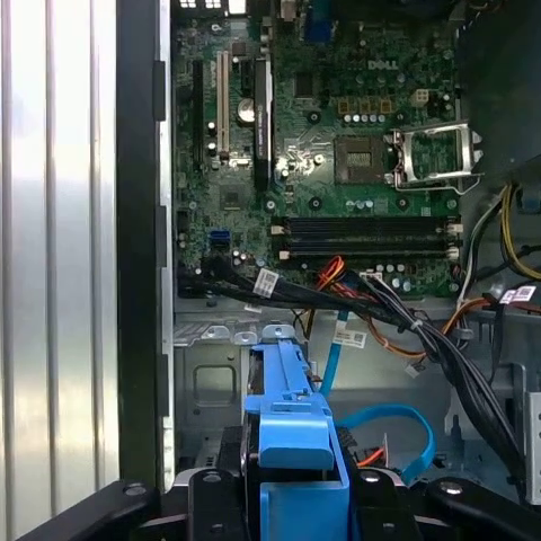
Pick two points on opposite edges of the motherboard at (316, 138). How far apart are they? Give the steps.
True size ≈ 20.8 cm
Edges: (316, 37), (316, 275)
Size in the image = 275 - 37 = 238 px
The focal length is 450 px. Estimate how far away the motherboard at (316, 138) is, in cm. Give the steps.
Distance from the camera = focal length · true size / size in the image = 450 · 20.8 / 238 = 39.3 cm
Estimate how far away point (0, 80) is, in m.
0.40
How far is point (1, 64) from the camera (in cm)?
40.0
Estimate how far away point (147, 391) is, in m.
0.22
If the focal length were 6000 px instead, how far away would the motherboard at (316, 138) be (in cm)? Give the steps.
Distance from the camera = focal length · true size / size in the image = 6000 · 20.8 / 238 = 524.4 cm
